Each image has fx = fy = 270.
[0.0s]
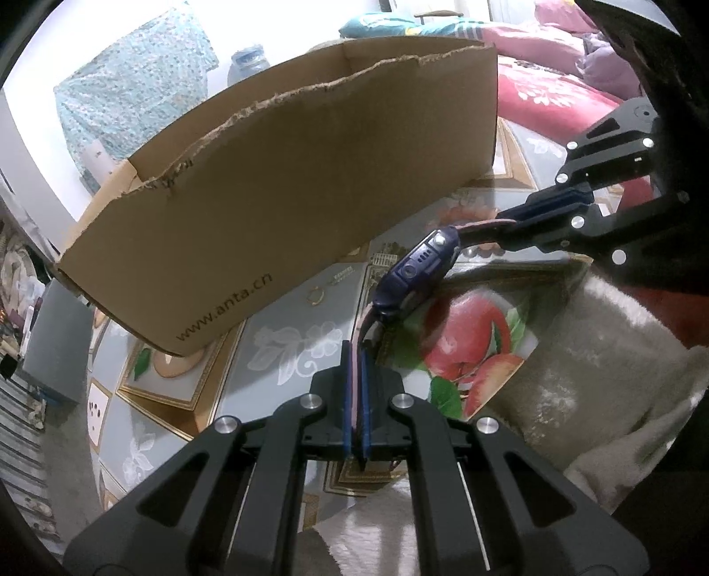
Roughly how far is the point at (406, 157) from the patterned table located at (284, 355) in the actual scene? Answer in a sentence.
Between the point at (406, 157) and the patterned table located at (284, 355), the distance is 0.138 m.
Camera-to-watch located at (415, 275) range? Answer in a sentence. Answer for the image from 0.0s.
The distance from the camera to the watch located at (415, 275) is 0.113 m.
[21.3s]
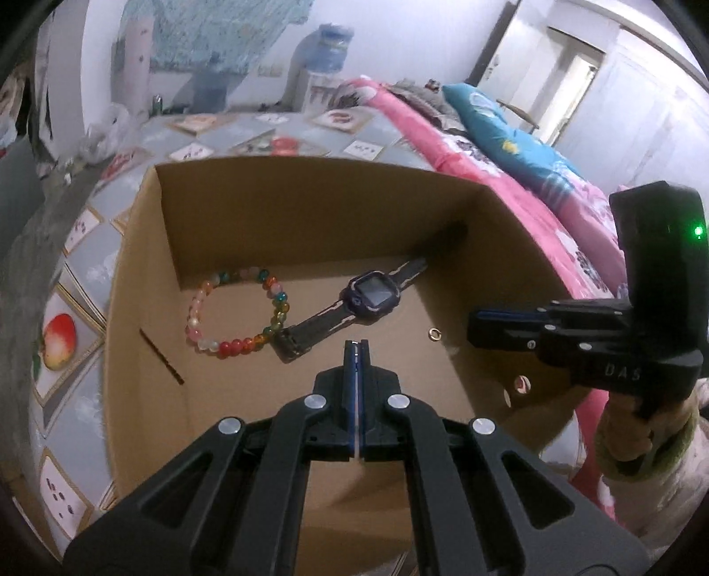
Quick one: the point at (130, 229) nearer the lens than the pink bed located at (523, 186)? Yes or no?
yes
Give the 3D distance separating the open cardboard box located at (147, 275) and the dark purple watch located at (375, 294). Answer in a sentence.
A string stretched from the open cardboard box located at (147, 275) to the dark purple watch located at (375, 294) would measure 0.184 m.
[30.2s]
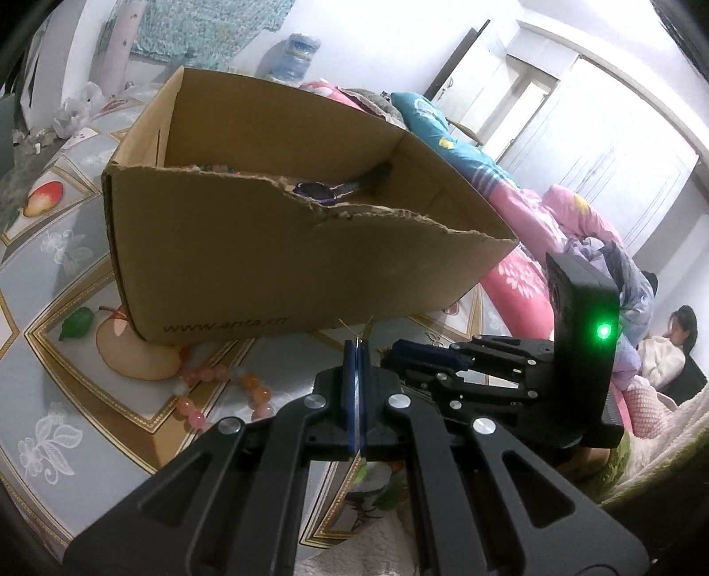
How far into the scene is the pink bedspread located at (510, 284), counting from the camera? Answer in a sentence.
The camera sees the pink bedspread located at (510, 284) at a depth of 0.389 m.
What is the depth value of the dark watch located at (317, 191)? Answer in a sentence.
From the viewpoint of this photo, the dark watch located at (317, 191) is 0.296 m away.
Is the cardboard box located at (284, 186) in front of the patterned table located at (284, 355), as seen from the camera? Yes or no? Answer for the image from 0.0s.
yes
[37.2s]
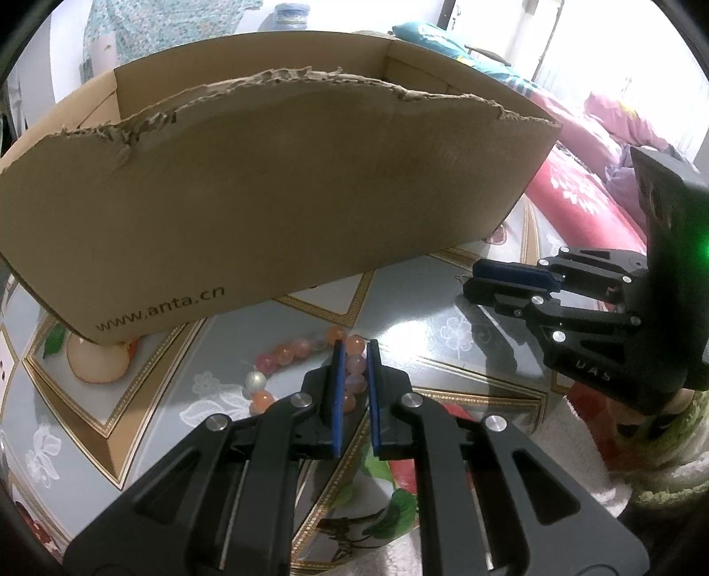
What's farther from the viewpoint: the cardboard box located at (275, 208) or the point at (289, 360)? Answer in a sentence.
Ranking the cardboard box located at (275, 208) and the point at (289, 360) by depth, the farther comes out as the point at (289, 360).
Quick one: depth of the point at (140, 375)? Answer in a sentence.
The distance between the lens and the point at (140, 375) is 0.099 m.
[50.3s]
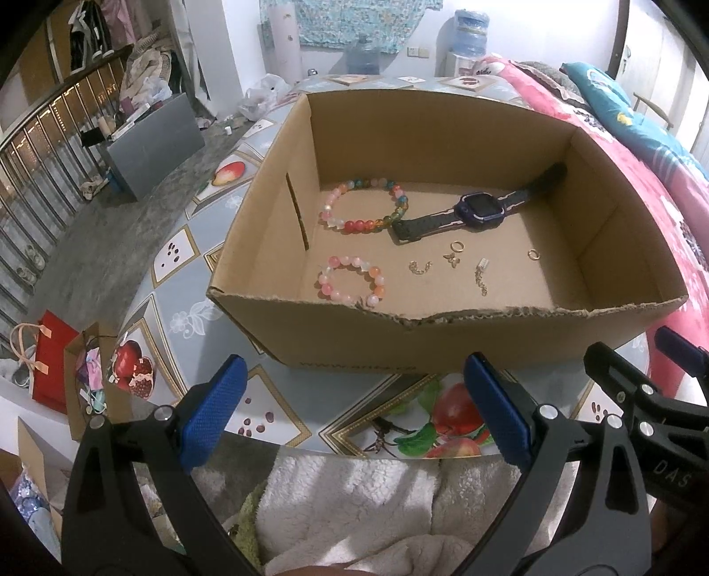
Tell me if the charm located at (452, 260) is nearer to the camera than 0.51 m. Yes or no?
yes
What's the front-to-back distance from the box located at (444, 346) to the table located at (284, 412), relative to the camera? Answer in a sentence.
The extra depth of the table located at (284, 412) over the box located at (444, 346) is 0.051 m.
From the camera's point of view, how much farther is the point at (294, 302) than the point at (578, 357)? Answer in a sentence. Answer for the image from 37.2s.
Taking the point at (578, 357) as the reference, the point at (294, 302) is farther away by 0.055 m.
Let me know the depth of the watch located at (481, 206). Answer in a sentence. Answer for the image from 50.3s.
The watch located at (481, 206) appears at a camera distance of 0.248 m.
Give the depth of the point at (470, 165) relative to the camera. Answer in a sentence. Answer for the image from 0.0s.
The estimated depth of the point at (470, 165) from the camera is 0.186 m.
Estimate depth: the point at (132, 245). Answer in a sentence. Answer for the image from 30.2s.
The distance from the camera to the point at (132, 245) is 0.072 m.
